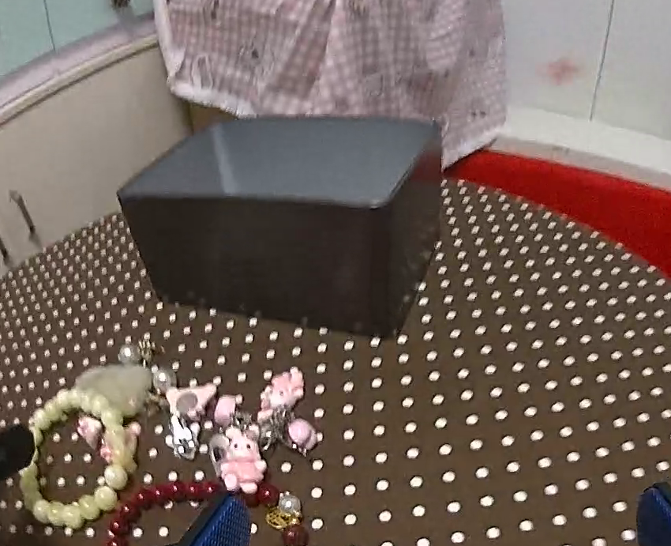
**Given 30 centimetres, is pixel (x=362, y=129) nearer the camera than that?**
yes

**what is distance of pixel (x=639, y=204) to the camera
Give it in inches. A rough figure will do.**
I'd say 41 inches.

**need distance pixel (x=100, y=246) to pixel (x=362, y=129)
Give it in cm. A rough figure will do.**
I'd say 21 centimetres.

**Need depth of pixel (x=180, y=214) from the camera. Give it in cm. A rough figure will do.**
Maybe 22 centimetres.

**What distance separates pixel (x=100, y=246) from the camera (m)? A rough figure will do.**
It's 0.33 metres away.

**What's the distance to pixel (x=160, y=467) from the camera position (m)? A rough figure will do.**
I'd estimate 0.18 metres.

